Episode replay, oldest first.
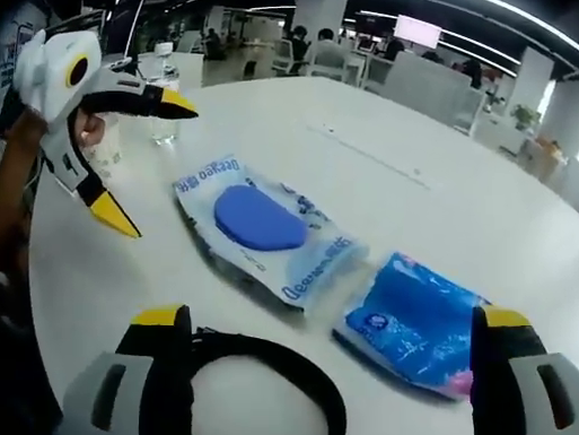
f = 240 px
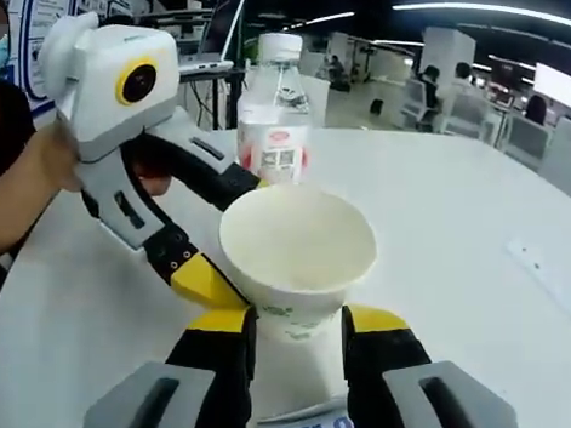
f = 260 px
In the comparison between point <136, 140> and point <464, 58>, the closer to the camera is point <136, 140>.
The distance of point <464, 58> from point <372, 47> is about 191.6 cm.
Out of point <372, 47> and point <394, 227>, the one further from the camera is point <372, 47>.
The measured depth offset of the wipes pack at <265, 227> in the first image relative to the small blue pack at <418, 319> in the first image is 9.2 cm.
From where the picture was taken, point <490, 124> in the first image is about 201.3 cm away.
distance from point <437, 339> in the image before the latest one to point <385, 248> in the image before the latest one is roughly 13.0 cm
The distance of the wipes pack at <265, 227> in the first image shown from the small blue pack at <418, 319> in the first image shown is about 16.4 cm.
